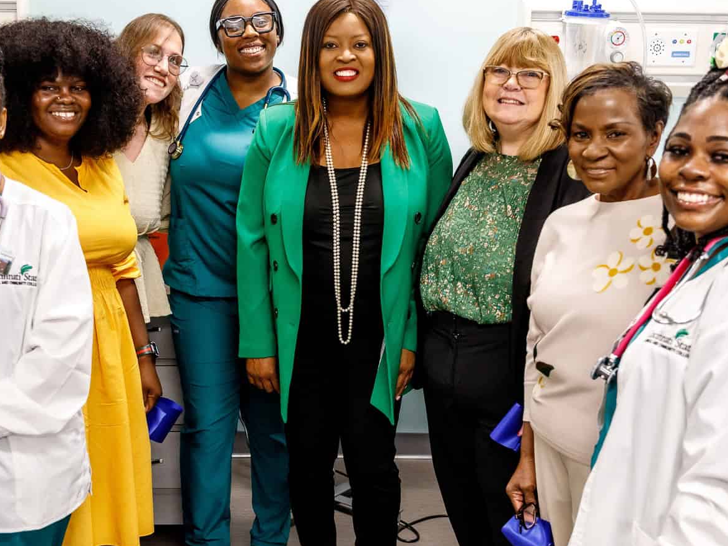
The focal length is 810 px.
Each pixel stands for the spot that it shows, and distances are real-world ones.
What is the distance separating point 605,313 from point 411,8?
5.92 ft

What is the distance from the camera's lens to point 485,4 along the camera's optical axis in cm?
291

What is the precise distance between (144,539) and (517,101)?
5.87 feet

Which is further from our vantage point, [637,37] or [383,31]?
[637,37]

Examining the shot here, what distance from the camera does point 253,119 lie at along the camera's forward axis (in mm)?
2223

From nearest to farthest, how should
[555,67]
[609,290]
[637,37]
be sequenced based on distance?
[609,290] → [555,67] → [637,37]

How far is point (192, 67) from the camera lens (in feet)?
7.97

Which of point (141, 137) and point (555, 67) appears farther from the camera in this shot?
point (141, 137)

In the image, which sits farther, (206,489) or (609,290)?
(206,489)

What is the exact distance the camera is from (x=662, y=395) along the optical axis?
1137mm

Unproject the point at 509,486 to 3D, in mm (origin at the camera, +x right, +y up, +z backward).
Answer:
(306, -449, -1714)

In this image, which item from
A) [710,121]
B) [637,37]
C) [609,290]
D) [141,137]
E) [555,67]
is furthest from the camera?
[637,37]

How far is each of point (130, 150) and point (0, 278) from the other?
801mm

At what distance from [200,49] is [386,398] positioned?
1.56m

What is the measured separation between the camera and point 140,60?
7.14ft

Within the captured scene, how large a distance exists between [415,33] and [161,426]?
1673 mm

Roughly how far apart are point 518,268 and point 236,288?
841 millimetres

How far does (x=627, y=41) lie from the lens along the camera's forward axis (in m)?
2.81

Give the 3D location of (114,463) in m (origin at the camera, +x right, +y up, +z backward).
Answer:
(-0.58, -0.45, -1.90)

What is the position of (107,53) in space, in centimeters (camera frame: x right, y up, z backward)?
(-58, 50, -184)

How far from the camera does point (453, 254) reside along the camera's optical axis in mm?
1830

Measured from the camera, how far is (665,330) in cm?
115

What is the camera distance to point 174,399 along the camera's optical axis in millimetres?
2421
